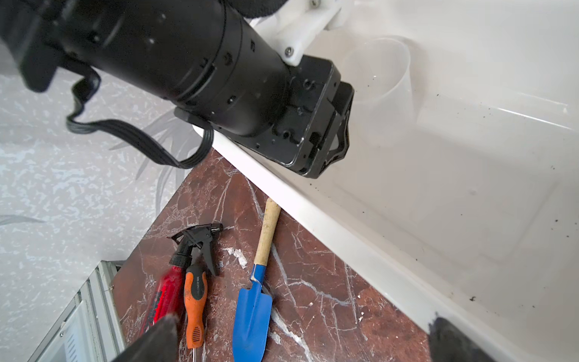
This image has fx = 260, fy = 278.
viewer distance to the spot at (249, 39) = 13cm
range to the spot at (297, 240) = 34cm
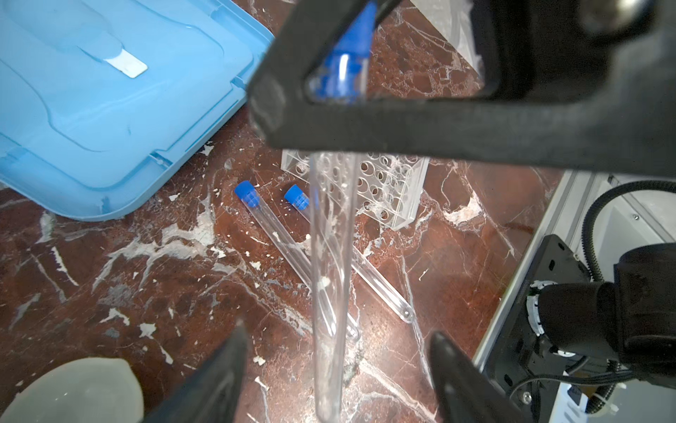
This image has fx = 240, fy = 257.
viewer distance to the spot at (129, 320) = 17cm
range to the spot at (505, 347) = 23cm
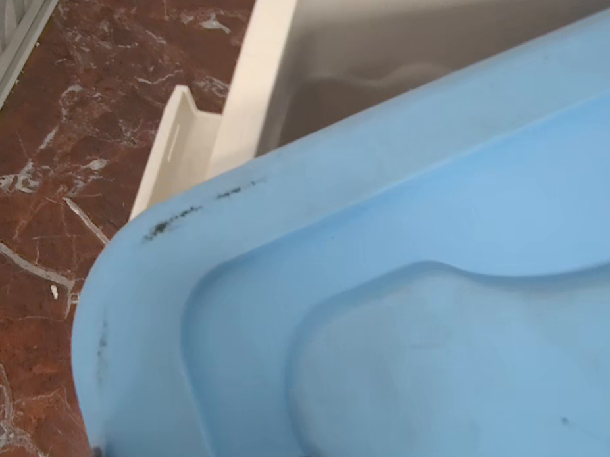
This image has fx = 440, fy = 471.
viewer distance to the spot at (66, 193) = 29cm
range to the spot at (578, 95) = 13cm
